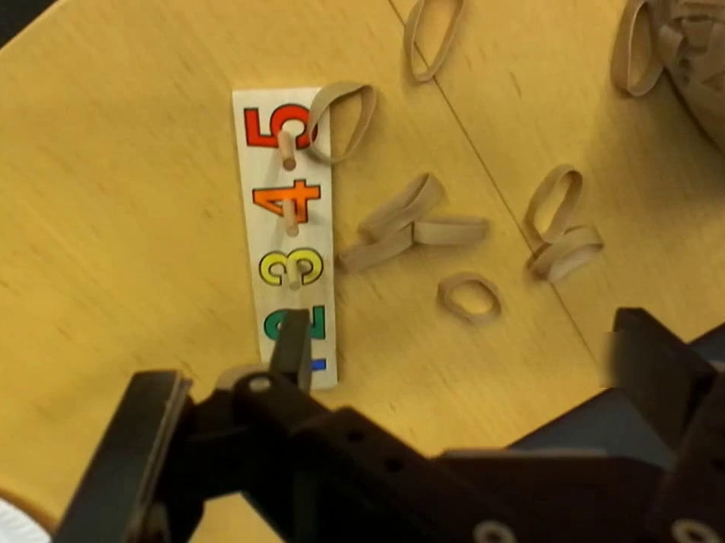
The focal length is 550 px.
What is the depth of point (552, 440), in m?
0.489
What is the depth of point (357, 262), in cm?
37.0
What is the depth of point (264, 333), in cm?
37.7
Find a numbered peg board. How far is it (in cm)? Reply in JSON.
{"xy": [269, 110], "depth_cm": 30.8}
